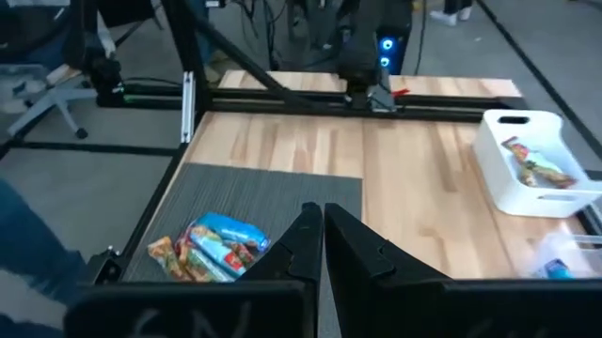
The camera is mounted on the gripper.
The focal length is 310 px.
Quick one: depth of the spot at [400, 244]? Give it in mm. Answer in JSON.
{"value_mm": 488}
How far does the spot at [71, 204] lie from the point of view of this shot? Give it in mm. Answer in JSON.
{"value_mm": 1607}
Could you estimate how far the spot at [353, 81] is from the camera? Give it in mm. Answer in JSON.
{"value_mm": 668}
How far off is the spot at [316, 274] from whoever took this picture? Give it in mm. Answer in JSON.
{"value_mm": 62}
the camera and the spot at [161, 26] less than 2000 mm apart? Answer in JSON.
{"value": false}
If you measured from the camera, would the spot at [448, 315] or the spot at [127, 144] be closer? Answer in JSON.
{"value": "spot at [448, 315]"}
